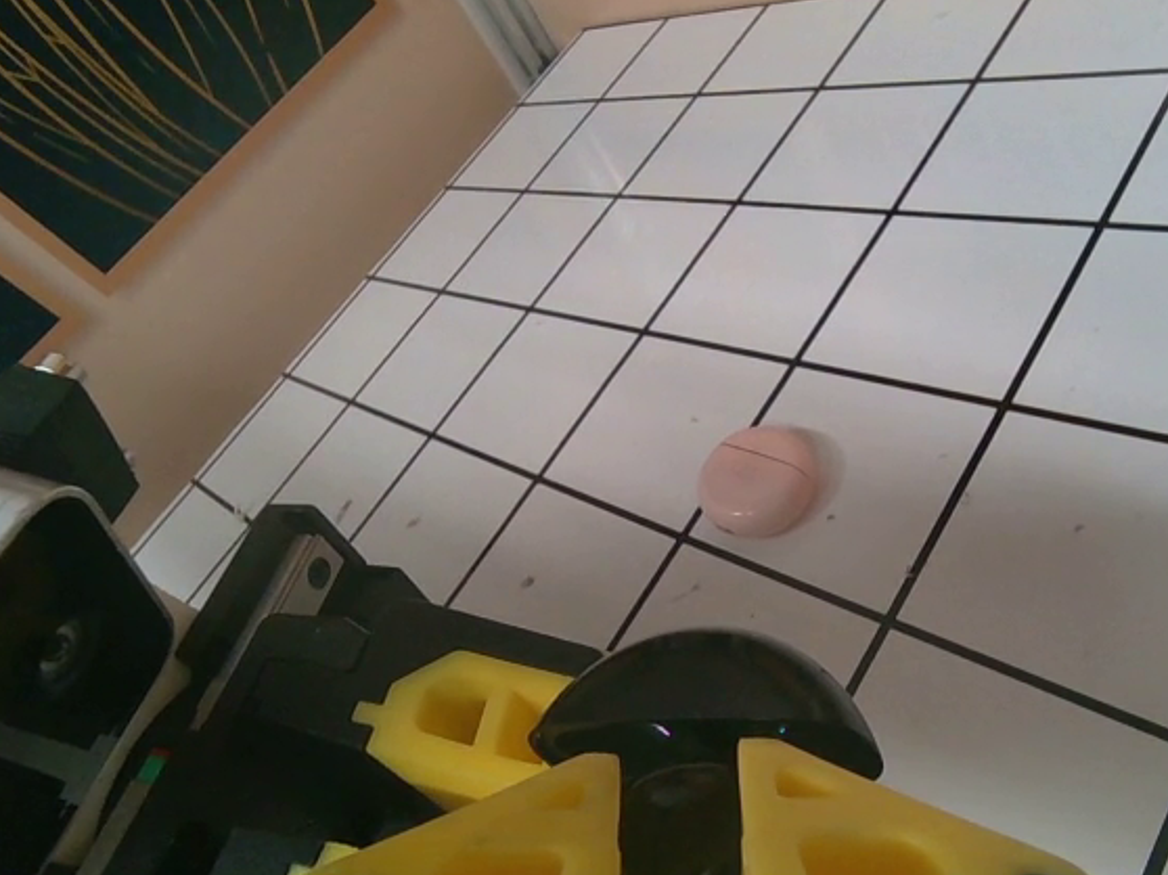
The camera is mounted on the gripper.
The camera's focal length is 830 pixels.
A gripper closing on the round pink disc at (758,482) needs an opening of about 1.9 in.
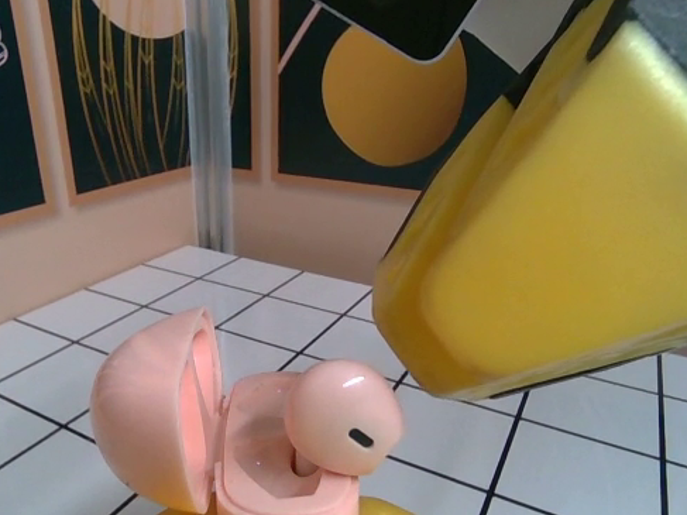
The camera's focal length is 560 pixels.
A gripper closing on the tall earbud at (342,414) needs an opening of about 0.6 in.
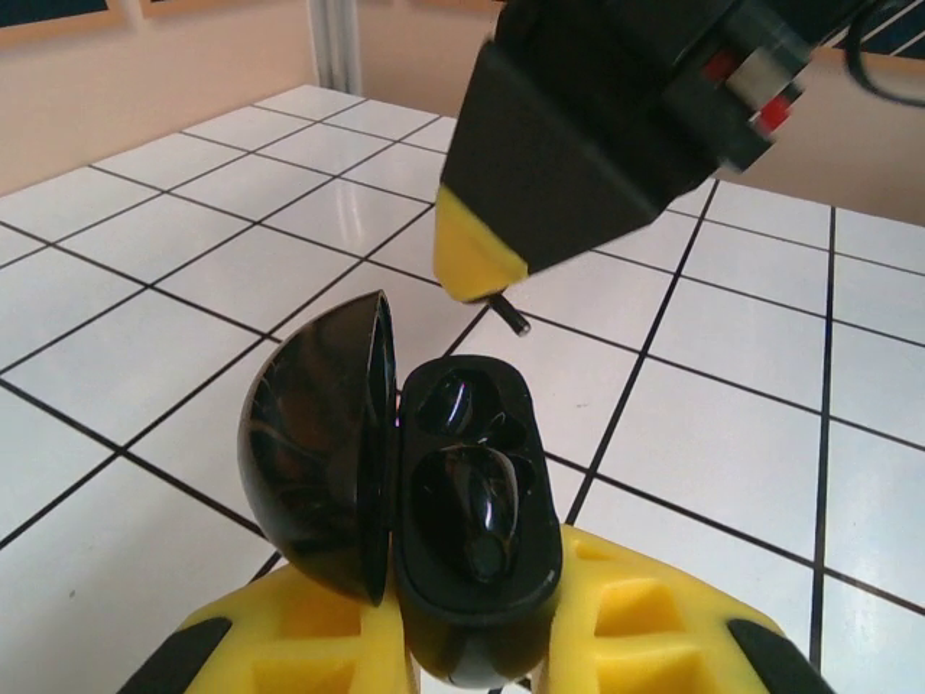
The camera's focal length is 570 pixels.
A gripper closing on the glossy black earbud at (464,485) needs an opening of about 0.5 in.
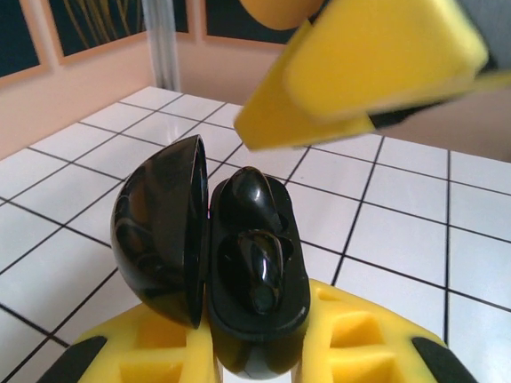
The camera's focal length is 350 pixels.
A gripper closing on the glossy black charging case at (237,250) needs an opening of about 1.7 in.
